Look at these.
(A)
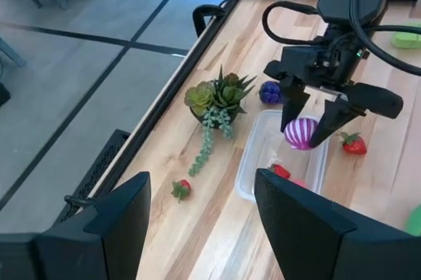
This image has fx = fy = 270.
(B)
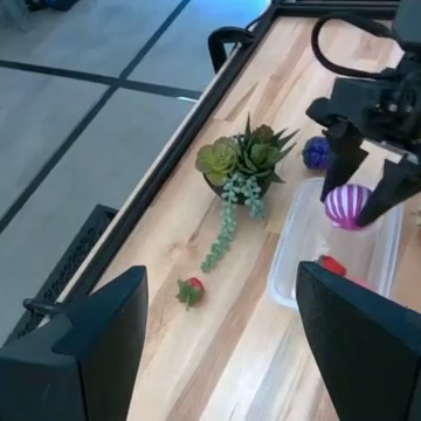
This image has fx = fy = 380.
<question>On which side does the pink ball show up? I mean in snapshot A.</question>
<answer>right</answer>
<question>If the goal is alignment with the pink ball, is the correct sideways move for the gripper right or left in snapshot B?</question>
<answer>right</answer>
